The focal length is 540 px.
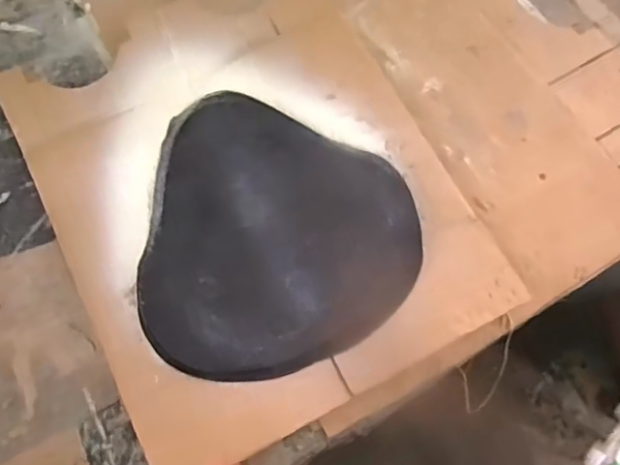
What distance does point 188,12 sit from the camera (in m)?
0.804

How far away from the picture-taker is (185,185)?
717 millimetres

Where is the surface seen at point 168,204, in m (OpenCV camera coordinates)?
(-0.182, -0.036, 0.712)

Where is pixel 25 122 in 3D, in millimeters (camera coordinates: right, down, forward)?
(-381, -148, 751)

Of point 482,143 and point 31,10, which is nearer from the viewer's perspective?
point 482,143

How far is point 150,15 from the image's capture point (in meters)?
0.810

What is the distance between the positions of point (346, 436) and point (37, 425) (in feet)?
1.208

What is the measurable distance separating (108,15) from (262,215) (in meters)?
0.411

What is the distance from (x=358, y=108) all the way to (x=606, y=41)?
1.206 feet

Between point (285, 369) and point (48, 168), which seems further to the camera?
point (48, 168)

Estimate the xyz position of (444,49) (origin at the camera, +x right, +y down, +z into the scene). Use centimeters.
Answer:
(19.0, -25.8, 76.0)

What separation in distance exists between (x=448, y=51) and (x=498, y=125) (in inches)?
5.16

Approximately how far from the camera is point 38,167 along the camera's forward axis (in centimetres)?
74.0

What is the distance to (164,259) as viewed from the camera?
688mm

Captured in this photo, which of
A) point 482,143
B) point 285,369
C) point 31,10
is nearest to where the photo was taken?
point 285,369

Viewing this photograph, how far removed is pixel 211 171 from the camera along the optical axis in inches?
28.48

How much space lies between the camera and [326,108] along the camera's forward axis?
73.6 cm

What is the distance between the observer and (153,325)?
66.2 centimetres

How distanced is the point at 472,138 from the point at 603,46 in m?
0.238

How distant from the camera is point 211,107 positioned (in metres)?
0.759

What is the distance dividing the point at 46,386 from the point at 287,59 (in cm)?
52.7

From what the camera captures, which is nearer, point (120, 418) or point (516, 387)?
point (120, 418)

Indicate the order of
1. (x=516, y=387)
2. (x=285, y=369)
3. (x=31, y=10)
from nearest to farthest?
(x=285, y=369)
(x=31, y=10)
(x=516, y=387)
